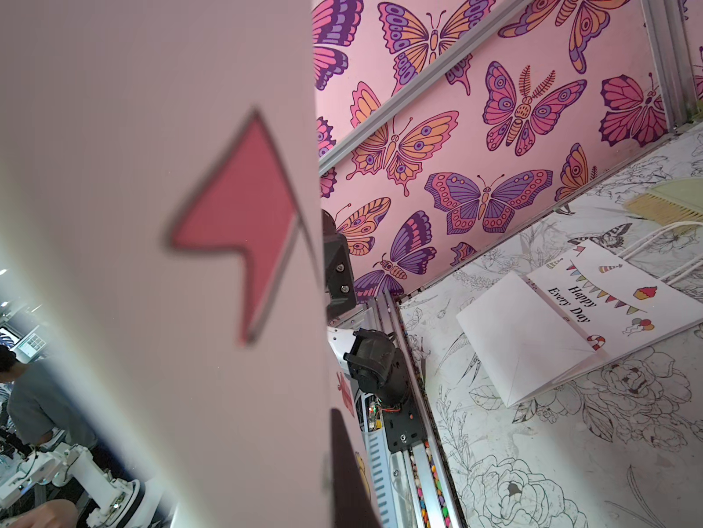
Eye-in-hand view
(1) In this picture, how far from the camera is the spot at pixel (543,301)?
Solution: 54.2 centimeters
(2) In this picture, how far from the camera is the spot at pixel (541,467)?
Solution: 40.8 centimeters
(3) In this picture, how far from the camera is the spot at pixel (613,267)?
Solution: 53.2 centimeters
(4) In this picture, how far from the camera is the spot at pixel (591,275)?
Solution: 54.7 centimeters
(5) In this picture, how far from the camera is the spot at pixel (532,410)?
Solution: 45.8 centimeters
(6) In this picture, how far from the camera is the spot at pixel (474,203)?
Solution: 77.3 centimeters
